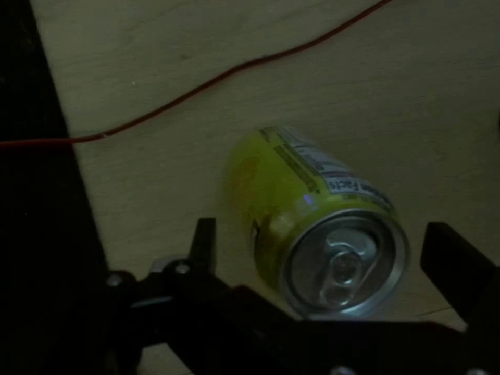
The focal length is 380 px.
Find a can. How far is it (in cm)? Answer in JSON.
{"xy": [278, 193], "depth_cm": 16.4}
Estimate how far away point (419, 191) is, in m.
0.288
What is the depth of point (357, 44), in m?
0.240
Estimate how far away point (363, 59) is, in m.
0.244
